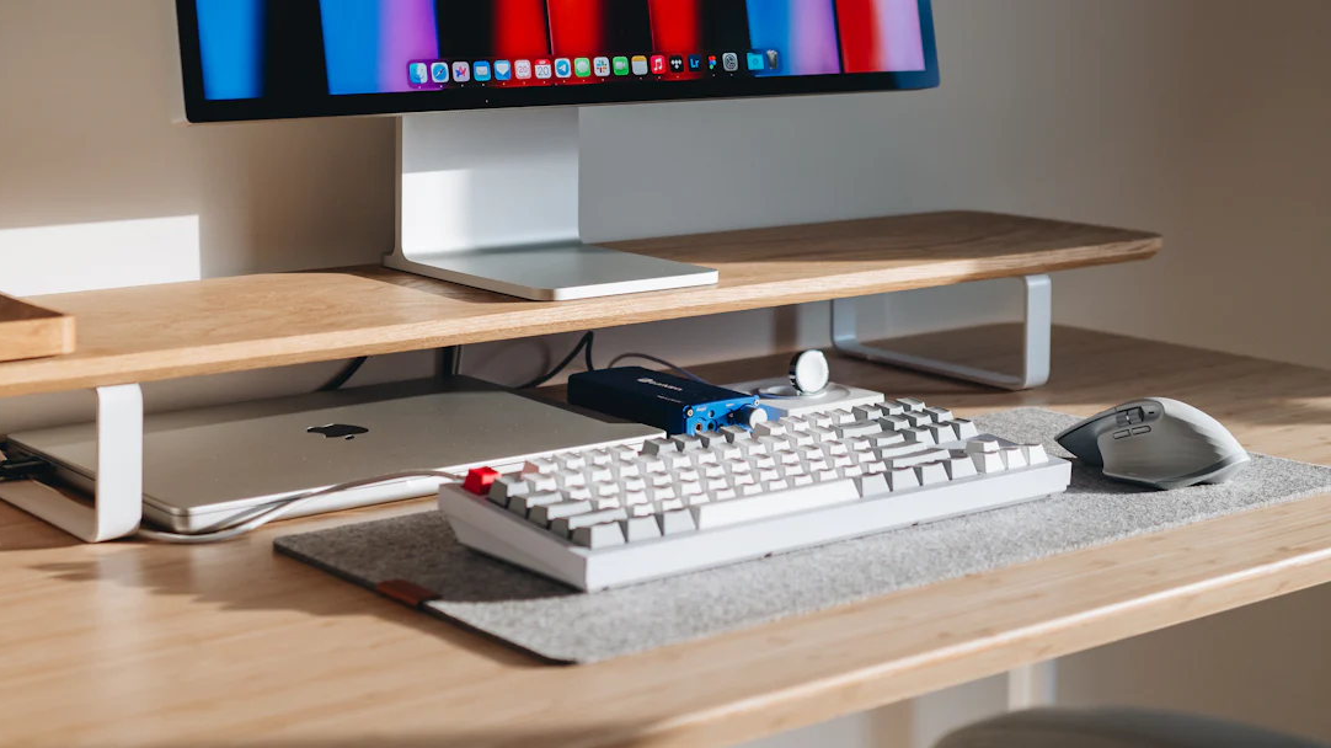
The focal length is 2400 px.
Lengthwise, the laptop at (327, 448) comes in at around 0.3 meters.
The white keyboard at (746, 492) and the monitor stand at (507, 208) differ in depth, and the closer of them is the white keyboard.
